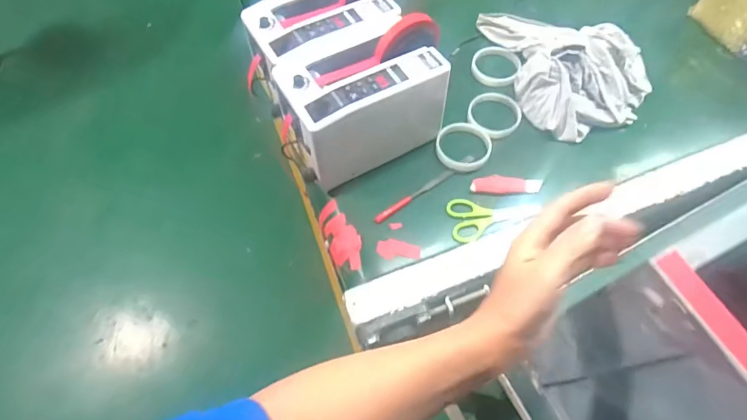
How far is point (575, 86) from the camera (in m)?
0.670
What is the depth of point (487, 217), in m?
0.592
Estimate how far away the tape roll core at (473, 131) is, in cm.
65.3
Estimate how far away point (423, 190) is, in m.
0.621
